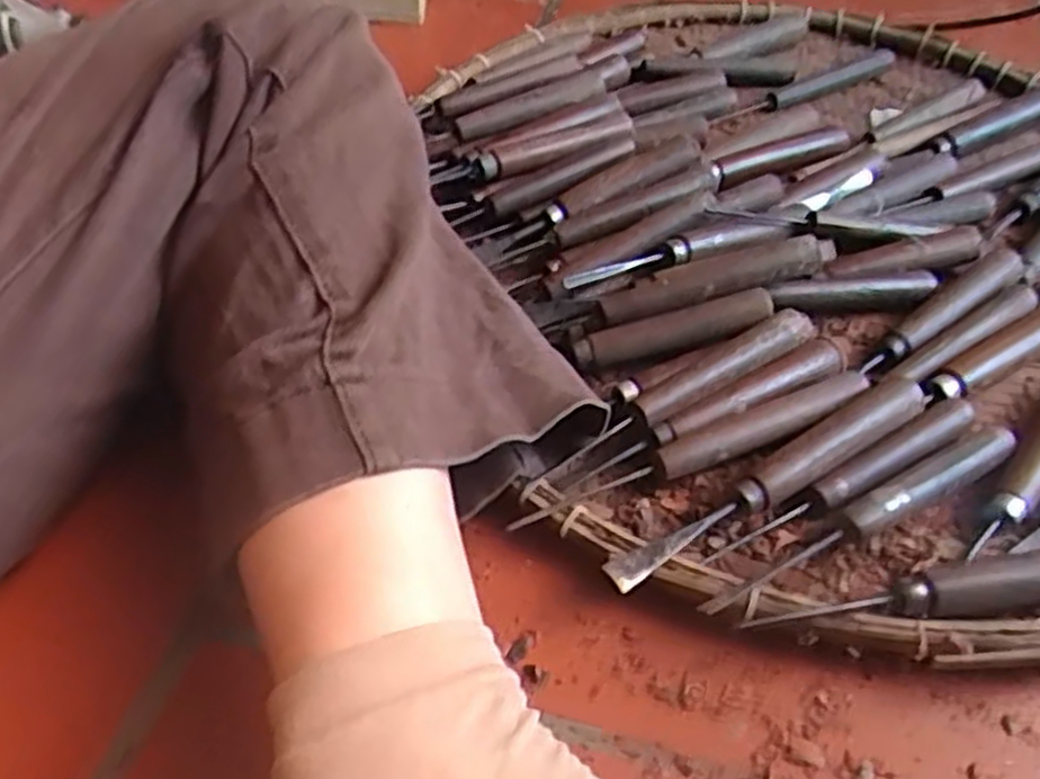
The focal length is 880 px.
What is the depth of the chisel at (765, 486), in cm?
39.2
